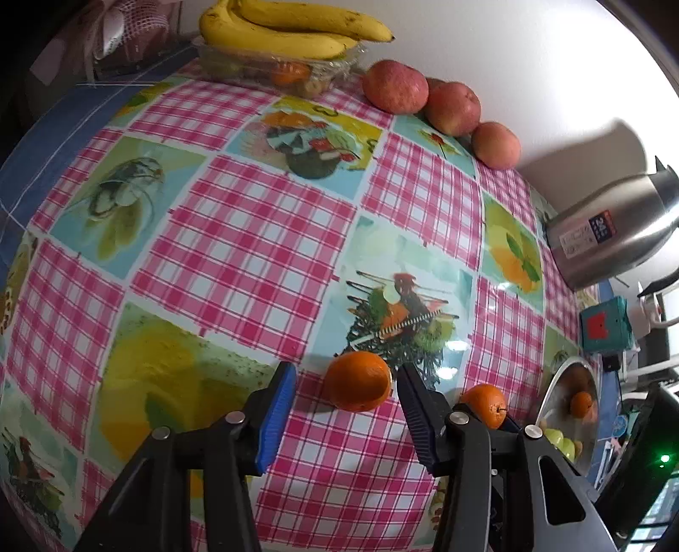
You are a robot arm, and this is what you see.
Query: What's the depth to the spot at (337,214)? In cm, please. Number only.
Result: 18.6
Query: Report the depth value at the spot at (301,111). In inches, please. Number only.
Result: 8.2
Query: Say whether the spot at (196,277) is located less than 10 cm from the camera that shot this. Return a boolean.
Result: false
